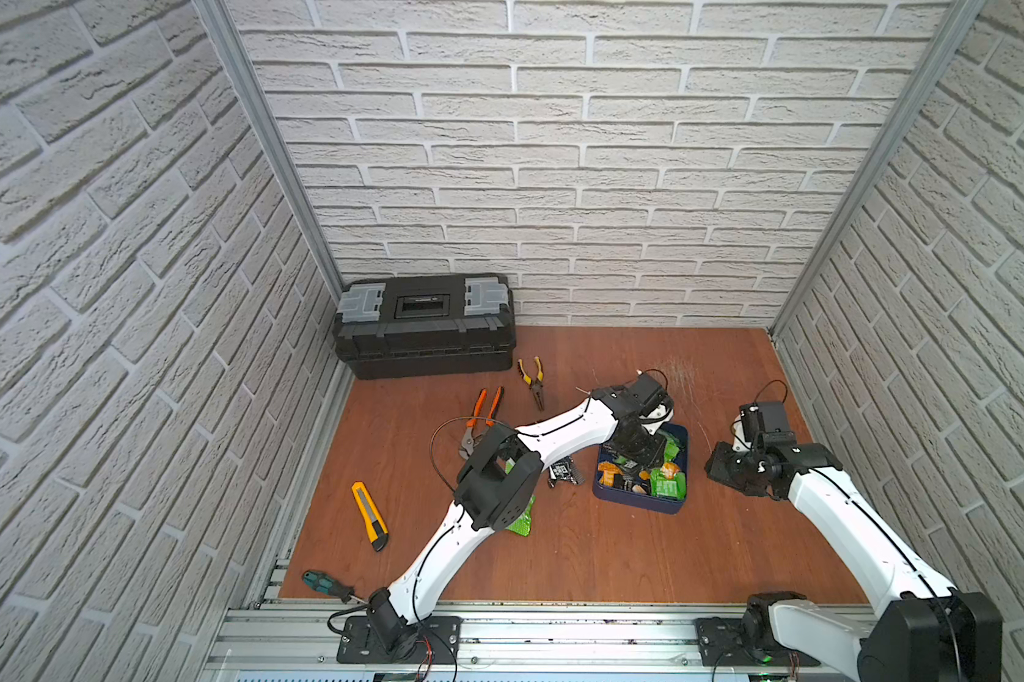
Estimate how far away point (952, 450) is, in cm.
73.0
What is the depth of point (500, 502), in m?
0.59
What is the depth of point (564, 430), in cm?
64.8
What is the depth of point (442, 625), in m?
0.77
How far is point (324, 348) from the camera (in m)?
1.11
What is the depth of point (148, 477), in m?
0.61
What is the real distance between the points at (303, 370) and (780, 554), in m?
1.08
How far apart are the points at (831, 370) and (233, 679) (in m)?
1.33
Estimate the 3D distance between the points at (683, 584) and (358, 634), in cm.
58.4
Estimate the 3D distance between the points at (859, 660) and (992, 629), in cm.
11.9
